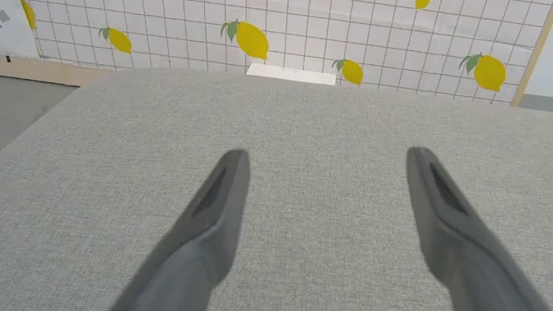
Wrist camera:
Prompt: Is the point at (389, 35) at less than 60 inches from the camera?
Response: Yes

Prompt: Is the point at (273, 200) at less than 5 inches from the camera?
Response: No

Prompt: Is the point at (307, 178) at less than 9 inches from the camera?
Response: No

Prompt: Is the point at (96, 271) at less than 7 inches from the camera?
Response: No

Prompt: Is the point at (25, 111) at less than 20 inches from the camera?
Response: No

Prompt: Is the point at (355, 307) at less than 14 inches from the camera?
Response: Yes

